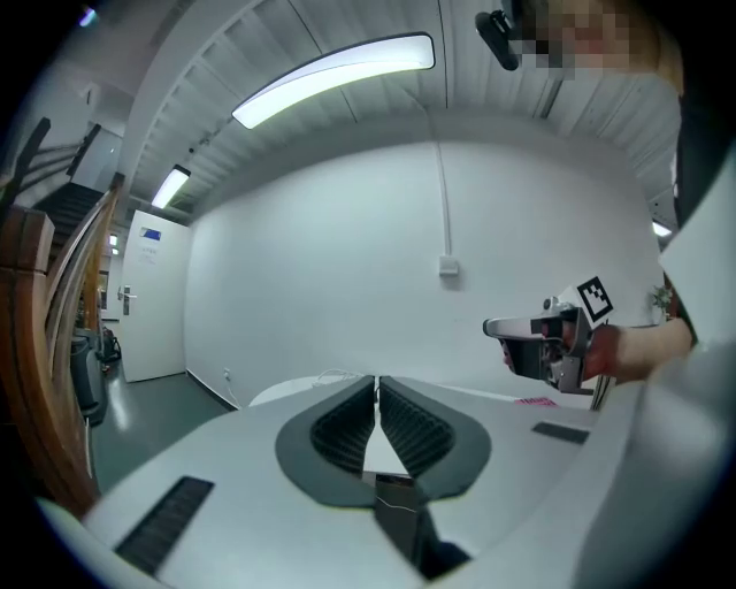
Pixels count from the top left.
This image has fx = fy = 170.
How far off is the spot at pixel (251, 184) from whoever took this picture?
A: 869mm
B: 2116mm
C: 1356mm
C
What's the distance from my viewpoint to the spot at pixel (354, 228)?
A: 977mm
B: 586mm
A
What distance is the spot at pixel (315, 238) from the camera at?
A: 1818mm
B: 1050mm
B
